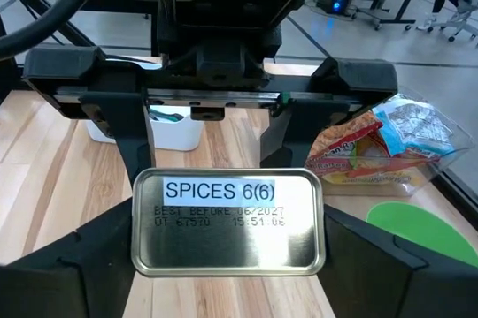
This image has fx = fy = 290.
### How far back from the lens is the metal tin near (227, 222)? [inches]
3.5 in

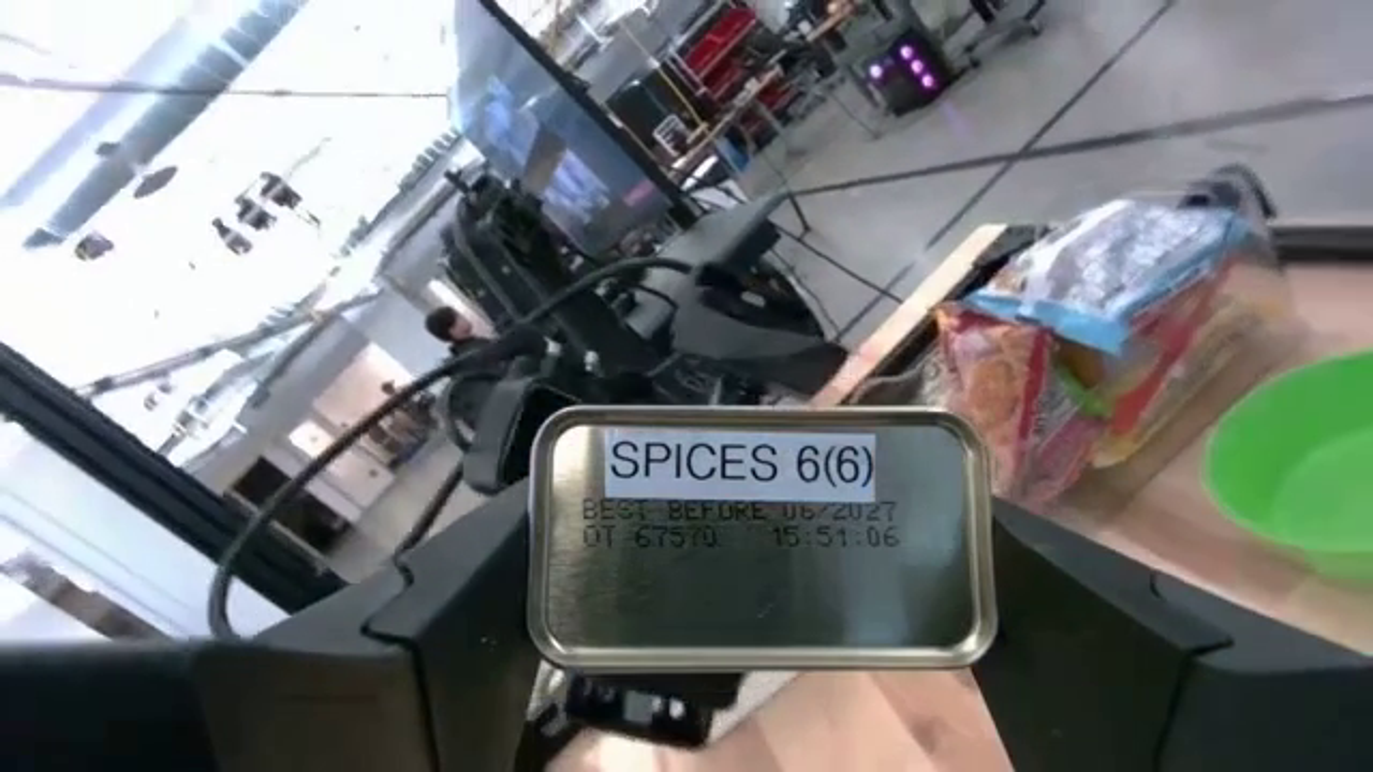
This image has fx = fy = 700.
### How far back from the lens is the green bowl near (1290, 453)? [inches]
14.3 in

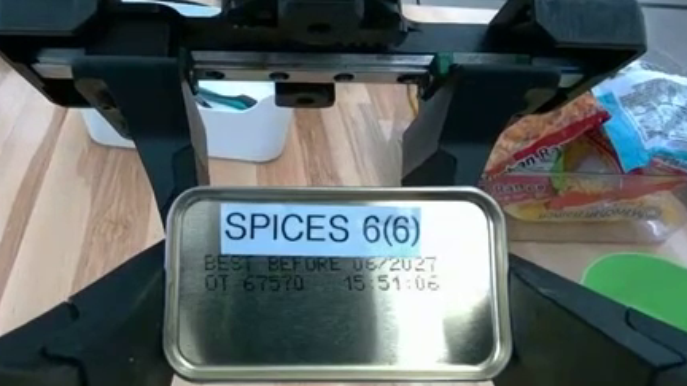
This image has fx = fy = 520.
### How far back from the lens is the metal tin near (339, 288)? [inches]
3.5 in

